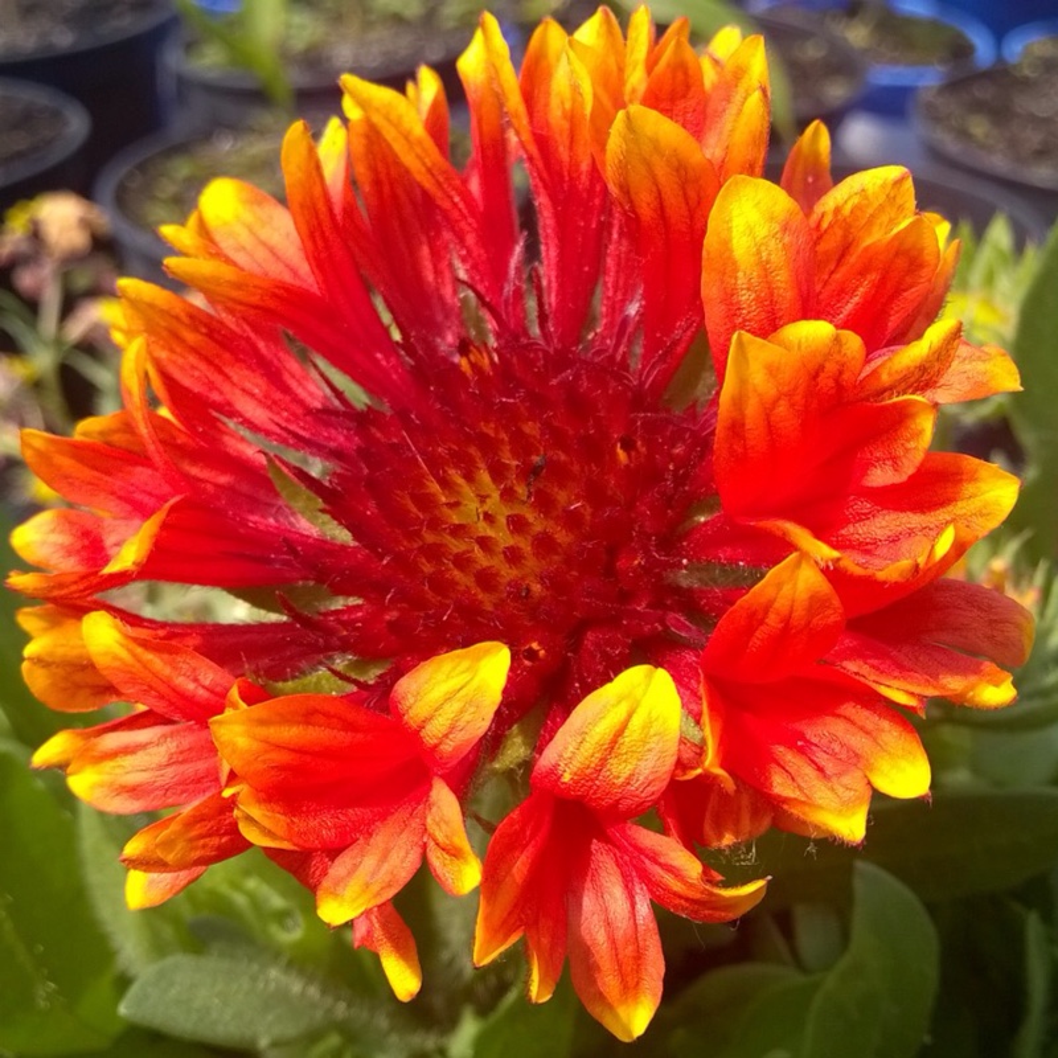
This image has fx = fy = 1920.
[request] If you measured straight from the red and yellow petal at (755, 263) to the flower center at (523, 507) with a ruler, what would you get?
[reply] 3.5 centimetres
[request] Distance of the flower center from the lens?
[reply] 14.5 centimetres
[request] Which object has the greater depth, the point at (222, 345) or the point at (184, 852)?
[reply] The point at (222, 345)
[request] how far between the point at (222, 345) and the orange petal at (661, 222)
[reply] 3.7 centimetres
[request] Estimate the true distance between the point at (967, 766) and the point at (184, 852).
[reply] 7.0 centimetres
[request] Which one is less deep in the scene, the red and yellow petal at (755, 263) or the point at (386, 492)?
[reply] The red and yellow petal at (755, 263)
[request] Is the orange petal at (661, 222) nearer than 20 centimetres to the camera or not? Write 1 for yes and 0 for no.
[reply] 1
